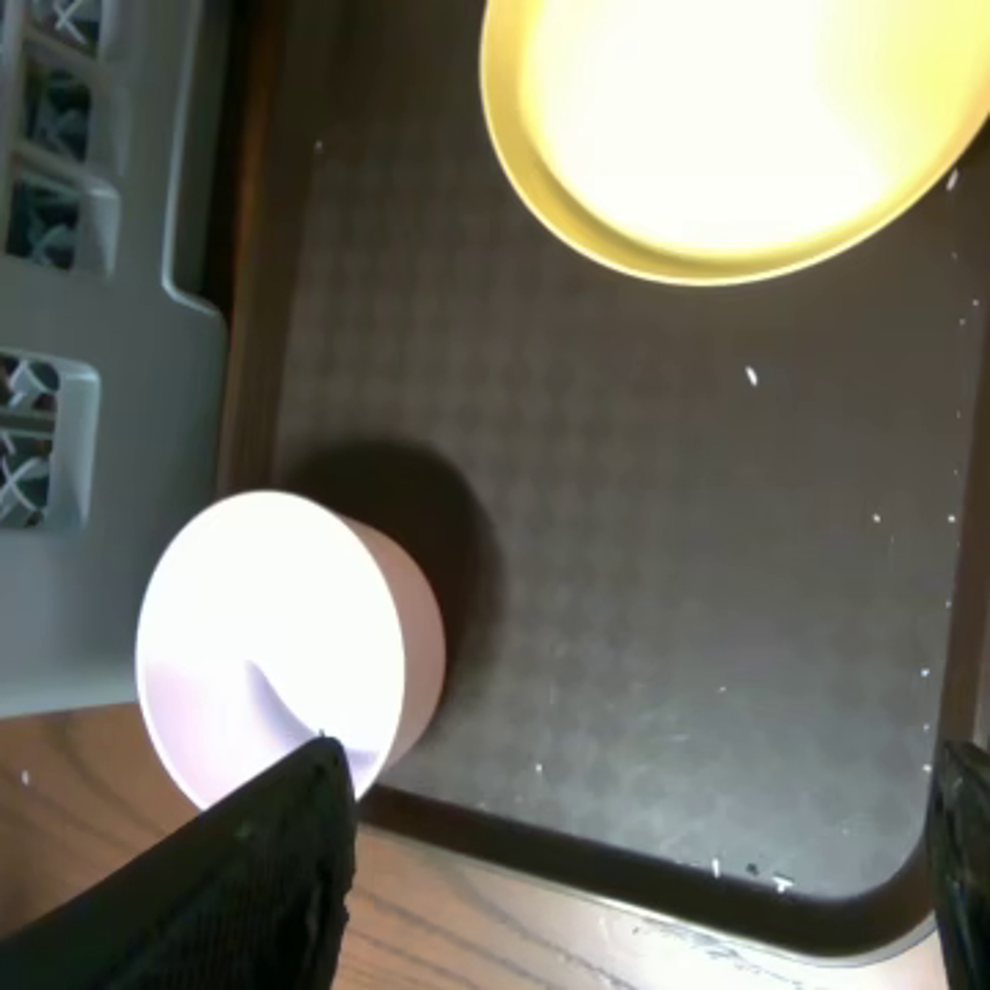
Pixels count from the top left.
Q: In the frame, is the white bowl near (292, 620) to the right or to the left of the round pale-yellow plate near (727, 133)?
A: left
Q: Would the gripper's fingertips pass the round pale-yellow plate near (727, 133) on a forward move of 40 centimetres? Reply YES or NO.
A: YES
Q: what vertical direction in the picture gets the gripper away from the round pale-yellow plate near (727, 133), down or up?
A: down
